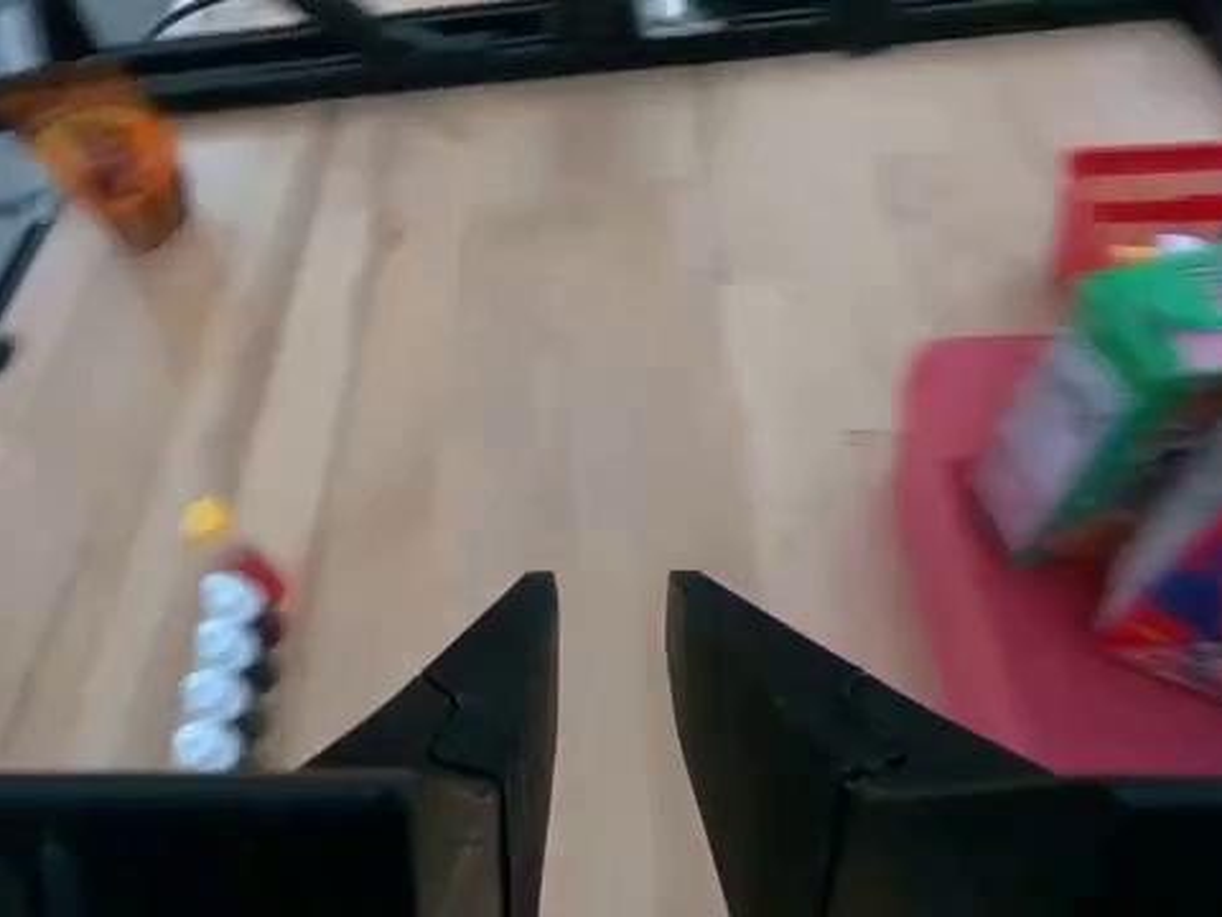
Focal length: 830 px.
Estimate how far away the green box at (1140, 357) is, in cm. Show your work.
Real size: about 5.6 cm
Opposite edges: (1077, 286), (1205, 431)
Size in the image = sqrt((1205 - 1077)^2 + (431 - 286)^2) = 193 px
Depth = focal length * real size / size in the image = 830 * 5.6 / 193 = 24.1 cm
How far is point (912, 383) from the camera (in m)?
0.302
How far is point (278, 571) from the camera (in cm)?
36.1
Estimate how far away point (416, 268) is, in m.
0.466
